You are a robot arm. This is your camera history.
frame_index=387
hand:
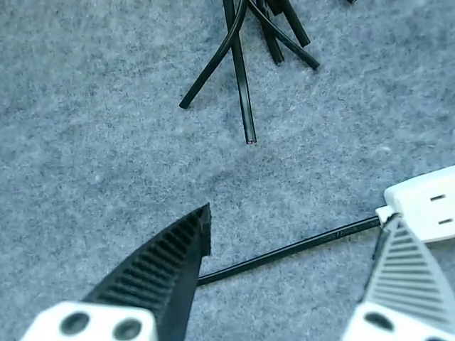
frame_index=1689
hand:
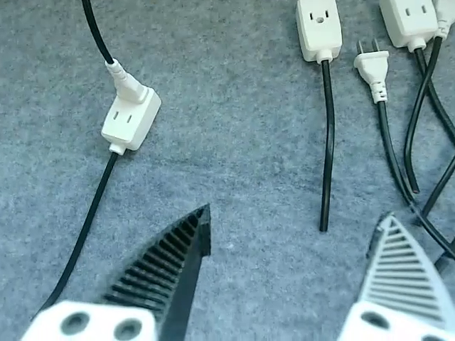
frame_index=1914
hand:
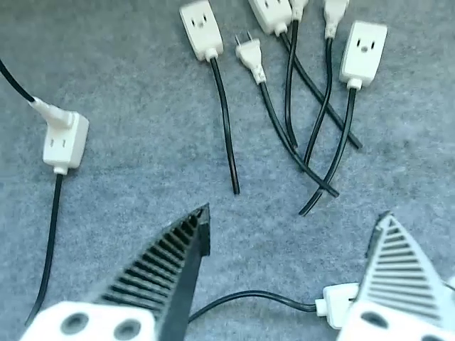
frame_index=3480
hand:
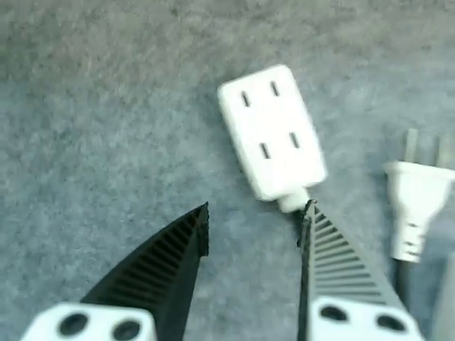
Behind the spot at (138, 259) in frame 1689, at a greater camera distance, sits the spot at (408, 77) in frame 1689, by six inches.
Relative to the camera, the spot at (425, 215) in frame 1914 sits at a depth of ten inches.
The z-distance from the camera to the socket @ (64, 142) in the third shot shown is eleven inches.
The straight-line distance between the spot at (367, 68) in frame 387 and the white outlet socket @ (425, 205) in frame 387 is three inches.
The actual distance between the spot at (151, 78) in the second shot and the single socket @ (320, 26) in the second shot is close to six inches.
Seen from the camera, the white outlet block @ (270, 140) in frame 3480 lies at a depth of five inches.
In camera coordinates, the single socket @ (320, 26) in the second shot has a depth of ten inches.
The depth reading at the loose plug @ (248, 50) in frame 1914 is twelve inches.
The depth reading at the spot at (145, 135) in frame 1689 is ten inches.
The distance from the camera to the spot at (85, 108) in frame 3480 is six inches.
